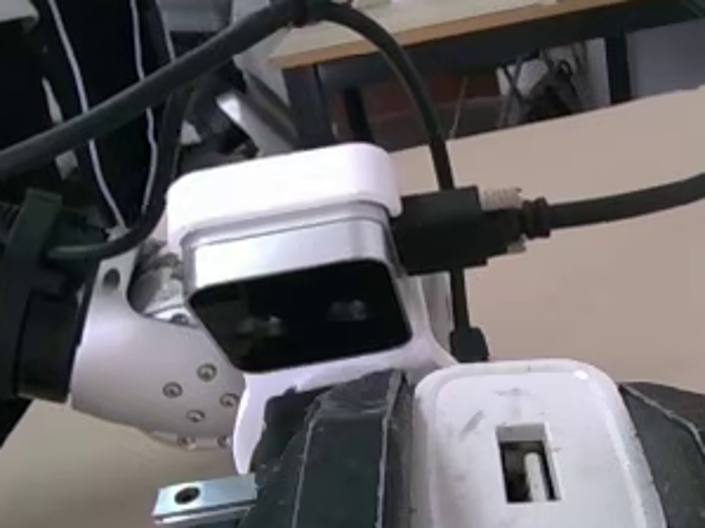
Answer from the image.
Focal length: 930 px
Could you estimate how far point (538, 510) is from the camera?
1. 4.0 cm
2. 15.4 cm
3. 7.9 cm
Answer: 3.
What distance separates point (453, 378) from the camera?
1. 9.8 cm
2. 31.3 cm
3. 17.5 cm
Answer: 1.
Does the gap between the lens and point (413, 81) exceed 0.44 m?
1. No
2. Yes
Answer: 1.
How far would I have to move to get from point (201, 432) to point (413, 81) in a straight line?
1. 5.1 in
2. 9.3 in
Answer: 1.
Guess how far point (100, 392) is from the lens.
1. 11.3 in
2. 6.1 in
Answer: 1.
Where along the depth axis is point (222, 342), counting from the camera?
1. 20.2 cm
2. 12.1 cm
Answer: 1.
